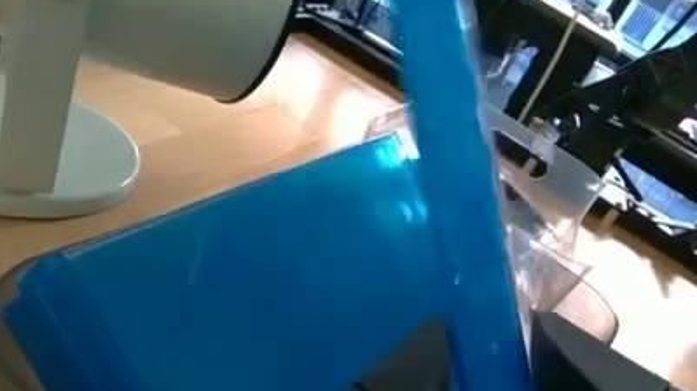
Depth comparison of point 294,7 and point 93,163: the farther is point 93,163.
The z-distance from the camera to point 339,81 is sixty-one centimetres.
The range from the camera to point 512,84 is ninety-five centimetres.
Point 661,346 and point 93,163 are forty-one centimetres apart.
